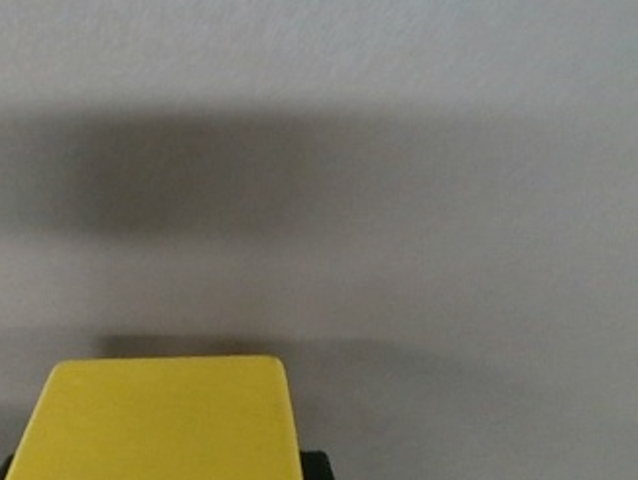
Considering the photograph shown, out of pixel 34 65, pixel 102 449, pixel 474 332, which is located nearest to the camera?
pixel 102 449

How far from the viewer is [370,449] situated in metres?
0.19

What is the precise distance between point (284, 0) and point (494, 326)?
8.9 cm

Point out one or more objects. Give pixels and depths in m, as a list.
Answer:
- block (153, 467): 0.128 m

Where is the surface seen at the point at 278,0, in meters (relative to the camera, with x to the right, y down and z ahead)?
(-0.009, -0.052, 0.164)

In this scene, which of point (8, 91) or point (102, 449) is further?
point (8, 91)

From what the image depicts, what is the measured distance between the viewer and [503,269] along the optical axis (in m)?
0.18

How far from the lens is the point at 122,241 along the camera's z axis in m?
0.18

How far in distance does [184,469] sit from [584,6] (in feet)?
0.41

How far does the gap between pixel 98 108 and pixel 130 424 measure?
0.07 m

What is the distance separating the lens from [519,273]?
183 millimetres

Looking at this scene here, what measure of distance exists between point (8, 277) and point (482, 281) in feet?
0.37

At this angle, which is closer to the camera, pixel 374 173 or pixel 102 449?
pixel 102 449

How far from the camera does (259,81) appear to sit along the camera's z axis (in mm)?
168

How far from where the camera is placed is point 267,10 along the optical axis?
0.540ft

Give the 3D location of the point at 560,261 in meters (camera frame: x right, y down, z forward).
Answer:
(0.054, 0.005, 0.182)

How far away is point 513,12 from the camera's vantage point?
0.17 metres

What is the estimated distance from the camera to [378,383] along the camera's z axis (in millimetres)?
188
